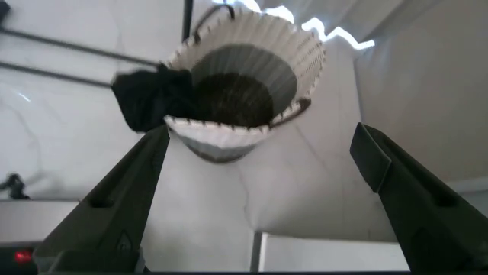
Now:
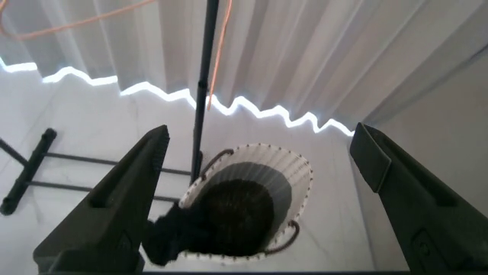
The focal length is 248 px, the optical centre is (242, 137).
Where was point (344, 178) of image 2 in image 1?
[346, 93]
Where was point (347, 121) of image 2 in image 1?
[355, 32]
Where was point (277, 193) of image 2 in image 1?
[278, 90]
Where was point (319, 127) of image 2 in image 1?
[326, 35]
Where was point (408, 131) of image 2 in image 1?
[428, 35]
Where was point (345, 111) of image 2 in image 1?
[359, 14]
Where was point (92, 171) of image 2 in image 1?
[61, 57]
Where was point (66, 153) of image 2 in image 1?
[24, 30]
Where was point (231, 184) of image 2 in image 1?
[226, 79]
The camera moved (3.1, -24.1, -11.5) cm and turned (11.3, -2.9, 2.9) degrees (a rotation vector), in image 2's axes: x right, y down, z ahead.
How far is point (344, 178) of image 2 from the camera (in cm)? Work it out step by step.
In image 1: (346, 93)
Lens distortion: small
Corrected for the turn = (346, 93) rotated by (-11.3, 2.9, -2.9) degrees = (358, 136)
Parallax in y = 136 - 178 = -42 px
Pixels from centre = 136 - 137 = -1 px
Depth = (focal length · move down - pixels from centre · move ahead) / parallax = (248 · (-24.1) - (-1) · (-11.5)) / (-42) = (-5976.8 - 11.5) / (-42) = -5988.3 / (-42) = 142.6 cm
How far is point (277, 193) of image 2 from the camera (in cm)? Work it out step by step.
In image 1: (278, 90)
Lens distortion: small
Corrected for the turn = (278, 90) rotated by (-11.3, 2.9, -2.9) degrees = (289, 137)
Parallax in y = 137 - 193 = -56 px
Pixels from centre = 137 - 137 = 0 px
Depth = (focal length · move down - pixels from centre · move ahead) / parallax = (248 · (-24.1) - 0 · (-11.5)) / (-56) = (-5976.8 - 0) / (-56) = -5976.8 / (-56) = 106.7 cm
